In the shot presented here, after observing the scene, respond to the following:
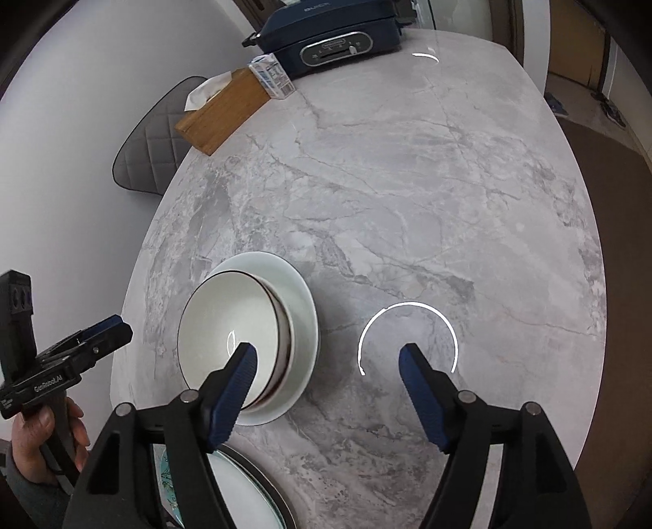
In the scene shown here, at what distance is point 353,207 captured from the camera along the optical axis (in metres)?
0.26

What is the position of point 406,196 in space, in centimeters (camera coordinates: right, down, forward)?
(8.6, -9.2, 24.4)

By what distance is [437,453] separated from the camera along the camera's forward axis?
0.17 m

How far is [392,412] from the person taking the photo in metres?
0.19

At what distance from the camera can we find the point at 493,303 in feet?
0.61

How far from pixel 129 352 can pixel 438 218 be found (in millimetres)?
558

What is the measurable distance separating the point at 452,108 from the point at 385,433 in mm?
404

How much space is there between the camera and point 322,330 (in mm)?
238

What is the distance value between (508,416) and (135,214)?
119.4 centimetres

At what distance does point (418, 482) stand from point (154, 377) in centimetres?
39.9

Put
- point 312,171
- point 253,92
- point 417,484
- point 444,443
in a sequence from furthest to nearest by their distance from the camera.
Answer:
1. point 253,92
2. point 312,171
3. point 417,484
4. point 444,443

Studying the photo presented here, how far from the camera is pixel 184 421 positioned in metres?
0.06

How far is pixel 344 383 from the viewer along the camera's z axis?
216 mm

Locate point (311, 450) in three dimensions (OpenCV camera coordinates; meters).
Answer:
(-0.014, 0.167, 0.207)

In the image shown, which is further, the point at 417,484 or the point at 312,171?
the point at 312,171

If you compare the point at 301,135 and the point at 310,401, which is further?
the point at 301,135

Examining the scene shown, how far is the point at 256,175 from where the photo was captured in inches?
13.46
